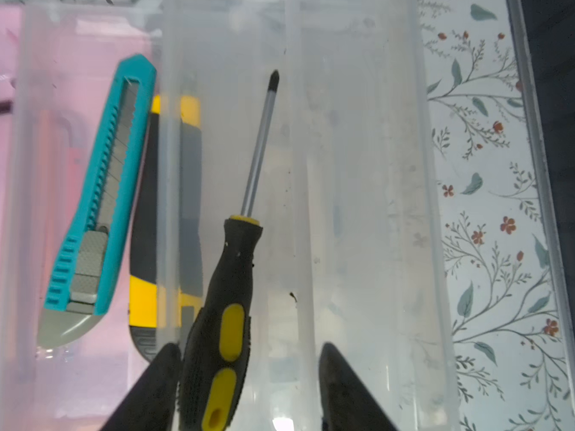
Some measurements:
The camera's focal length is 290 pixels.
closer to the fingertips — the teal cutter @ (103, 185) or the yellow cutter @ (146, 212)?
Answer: the yellow cutter
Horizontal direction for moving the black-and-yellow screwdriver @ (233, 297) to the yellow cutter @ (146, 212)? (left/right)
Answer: left
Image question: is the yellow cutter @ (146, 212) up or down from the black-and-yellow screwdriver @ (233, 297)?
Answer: up
